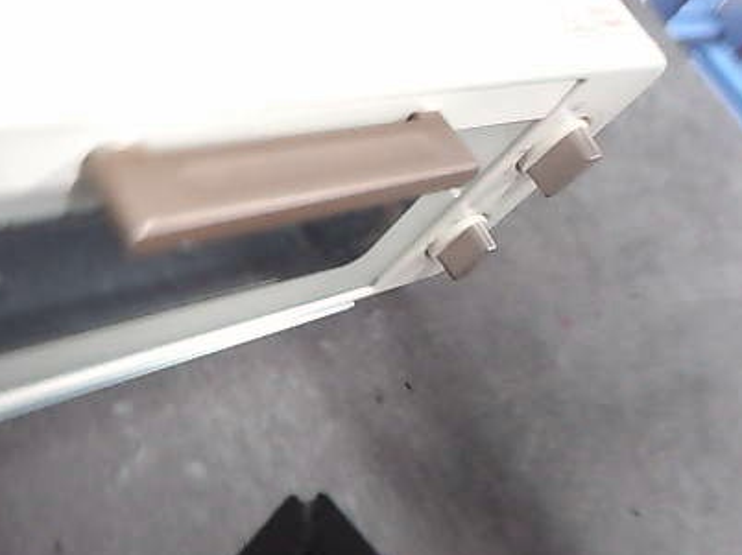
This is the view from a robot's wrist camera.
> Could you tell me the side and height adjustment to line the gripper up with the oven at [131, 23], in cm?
left: 4.7 cm, up: 6.6 cm
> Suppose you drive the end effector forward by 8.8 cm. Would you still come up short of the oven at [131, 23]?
yes
